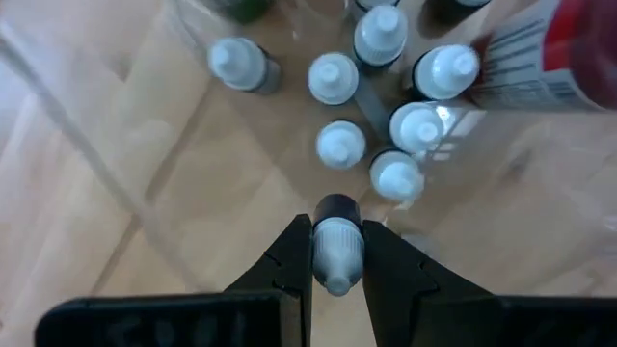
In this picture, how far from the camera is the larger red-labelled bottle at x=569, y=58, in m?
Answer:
0.074
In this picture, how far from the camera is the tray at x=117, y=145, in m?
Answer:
0.167
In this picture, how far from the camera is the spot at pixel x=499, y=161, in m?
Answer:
0.144
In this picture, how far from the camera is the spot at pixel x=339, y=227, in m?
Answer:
0.093
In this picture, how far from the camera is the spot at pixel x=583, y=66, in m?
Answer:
0.072
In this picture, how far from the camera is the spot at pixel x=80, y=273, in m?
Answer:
0.188
